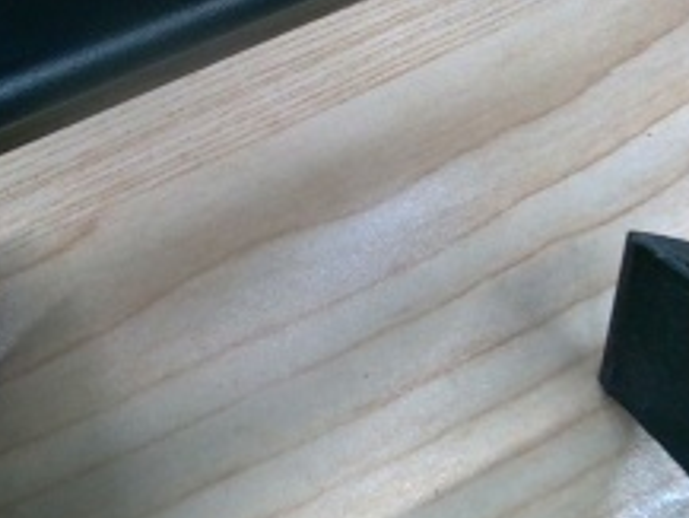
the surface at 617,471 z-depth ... 122 mm
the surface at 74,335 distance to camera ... 108 mm
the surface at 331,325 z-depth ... 128 mm
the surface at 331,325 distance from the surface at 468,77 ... 59 mm
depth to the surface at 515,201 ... 140 mm
